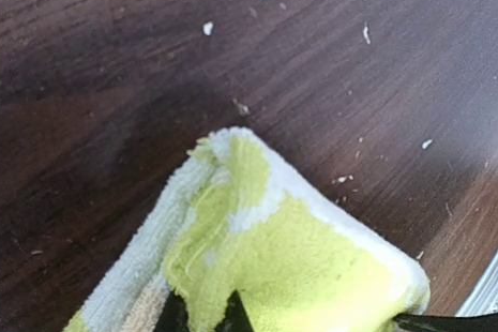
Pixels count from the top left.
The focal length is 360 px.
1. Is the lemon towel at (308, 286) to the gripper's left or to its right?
right
